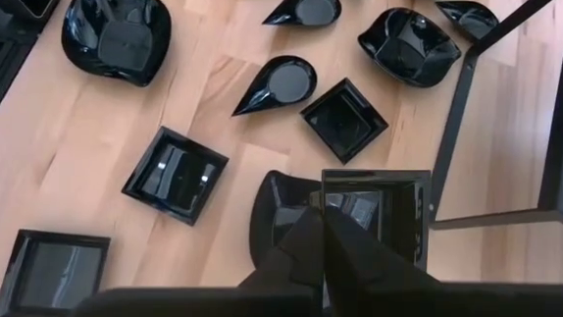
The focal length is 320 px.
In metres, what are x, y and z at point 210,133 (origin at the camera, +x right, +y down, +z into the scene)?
(-0.063, -0.022, 0.288)

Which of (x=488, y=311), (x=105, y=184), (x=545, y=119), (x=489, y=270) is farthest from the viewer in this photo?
(x=545, y=119)

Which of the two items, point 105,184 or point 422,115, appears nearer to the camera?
point 105,184

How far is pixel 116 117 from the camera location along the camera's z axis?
0.917ft

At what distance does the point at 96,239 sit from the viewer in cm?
24.3

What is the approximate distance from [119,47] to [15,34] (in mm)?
91

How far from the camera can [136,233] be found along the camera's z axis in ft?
0.845

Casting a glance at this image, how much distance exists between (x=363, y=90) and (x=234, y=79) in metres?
0.128

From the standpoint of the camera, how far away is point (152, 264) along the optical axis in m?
0.253

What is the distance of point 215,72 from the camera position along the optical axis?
0.997 ft

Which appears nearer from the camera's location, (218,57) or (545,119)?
(218,57)

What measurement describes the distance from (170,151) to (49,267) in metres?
0.120

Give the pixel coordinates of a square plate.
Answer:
(379, 212)

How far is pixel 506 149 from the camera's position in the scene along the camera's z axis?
0.330 meters

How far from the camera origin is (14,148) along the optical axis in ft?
0.858

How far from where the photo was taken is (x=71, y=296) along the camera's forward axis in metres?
0.229

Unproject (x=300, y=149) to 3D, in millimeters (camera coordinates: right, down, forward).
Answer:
(18, -8, 296)

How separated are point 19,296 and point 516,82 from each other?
0.505 metres
